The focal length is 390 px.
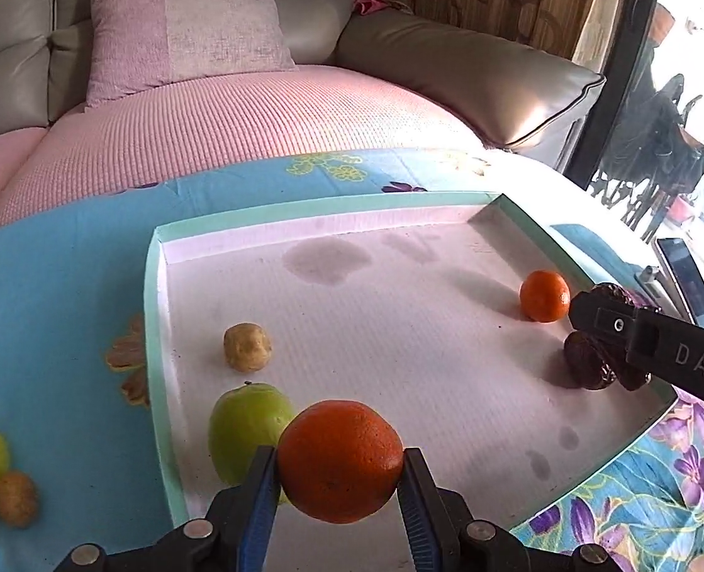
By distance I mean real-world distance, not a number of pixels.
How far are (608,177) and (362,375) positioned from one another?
1.33 meters

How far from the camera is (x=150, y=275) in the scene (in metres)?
0.20

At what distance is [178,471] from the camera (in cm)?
13.4

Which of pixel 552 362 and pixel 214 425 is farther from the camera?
pixel 552 362

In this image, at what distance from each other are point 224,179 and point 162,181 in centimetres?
6.5

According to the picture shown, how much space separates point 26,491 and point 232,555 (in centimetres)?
13.7

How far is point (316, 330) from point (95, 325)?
14.0 centimetres

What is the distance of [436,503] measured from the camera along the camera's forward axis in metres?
0.08

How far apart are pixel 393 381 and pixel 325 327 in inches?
1.96

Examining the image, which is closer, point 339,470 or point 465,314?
point 339,470

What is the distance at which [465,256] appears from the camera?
0.960ft

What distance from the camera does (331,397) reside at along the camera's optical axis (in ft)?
0.61

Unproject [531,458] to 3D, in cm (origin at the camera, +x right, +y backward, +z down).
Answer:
(9.7, -17.3, 8.7)

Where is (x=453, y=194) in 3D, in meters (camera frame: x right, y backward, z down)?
(0.085, -0.311, -0.078)

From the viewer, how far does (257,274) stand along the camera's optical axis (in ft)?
0.80

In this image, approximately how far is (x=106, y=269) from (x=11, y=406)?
0.386 feet

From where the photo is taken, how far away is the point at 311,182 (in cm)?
34.2

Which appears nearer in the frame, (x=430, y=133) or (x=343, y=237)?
(x=343, y=237)

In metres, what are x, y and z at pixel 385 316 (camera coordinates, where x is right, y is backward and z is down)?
(0.020, -0.231, 0.018)

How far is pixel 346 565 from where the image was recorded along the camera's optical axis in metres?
0.13

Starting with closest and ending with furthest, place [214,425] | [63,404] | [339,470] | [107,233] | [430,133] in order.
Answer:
[339,470] < [214,425] < [63,404] < [107,233] < [430,133]

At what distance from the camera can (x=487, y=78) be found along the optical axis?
0.58 metres

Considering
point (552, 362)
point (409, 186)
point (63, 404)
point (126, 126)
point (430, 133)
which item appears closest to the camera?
point (63, 404)
